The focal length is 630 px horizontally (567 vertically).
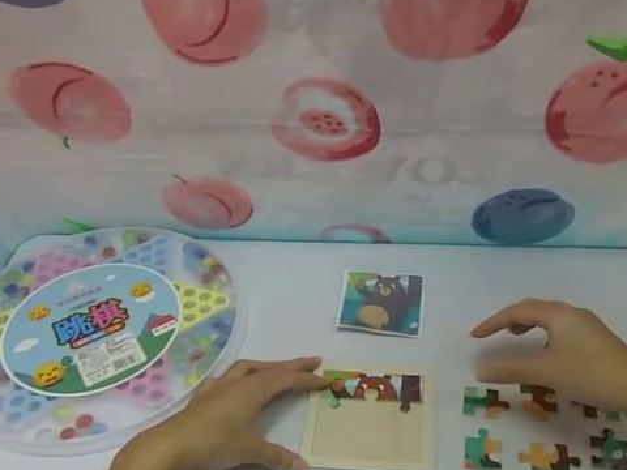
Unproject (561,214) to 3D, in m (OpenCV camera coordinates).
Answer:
(0.251, -0.023, 0.620)

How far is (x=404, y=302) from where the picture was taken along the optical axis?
62.6 cm

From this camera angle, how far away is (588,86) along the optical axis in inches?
19.29

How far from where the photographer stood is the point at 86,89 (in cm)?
55.4

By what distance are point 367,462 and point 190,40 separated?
1.306ft

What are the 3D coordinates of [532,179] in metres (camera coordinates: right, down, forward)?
(0.206, -0.058, 0.582)

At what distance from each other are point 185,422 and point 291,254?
0.287 m

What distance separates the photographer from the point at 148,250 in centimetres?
69.2

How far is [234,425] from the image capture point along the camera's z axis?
1.501 ft

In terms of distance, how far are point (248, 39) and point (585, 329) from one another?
0.354m

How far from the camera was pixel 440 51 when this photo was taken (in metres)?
0.482

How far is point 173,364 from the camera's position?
58.1 centimetres

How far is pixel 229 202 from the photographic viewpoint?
66.7 centimetres

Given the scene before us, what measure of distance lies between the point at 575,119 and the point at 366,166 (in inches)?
7.49

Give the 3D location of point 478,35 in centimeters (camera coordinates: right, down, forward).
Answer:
(12.4, -16.5, 46.9)

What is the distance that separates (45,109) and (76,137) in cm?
4.0

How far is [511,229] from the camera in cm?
64.7
